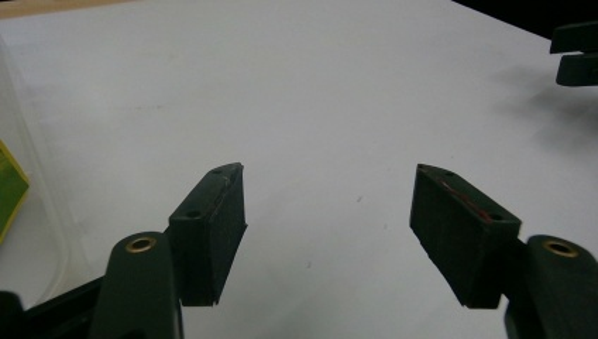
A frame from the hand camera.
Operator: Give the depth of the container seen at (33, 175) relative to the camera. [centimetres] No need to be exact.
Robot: 17 cm.
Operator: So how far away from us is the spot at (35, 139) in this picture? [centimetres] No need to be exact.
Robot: 19 cm.
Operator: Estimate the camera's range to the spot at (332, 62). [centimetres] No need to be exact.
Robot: 29 cm.
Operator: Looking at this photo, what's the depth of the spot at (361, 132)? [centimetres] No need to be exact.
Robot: 23 cm.
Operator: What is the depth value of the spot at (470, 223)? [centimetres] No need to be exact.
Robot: 7 cm.
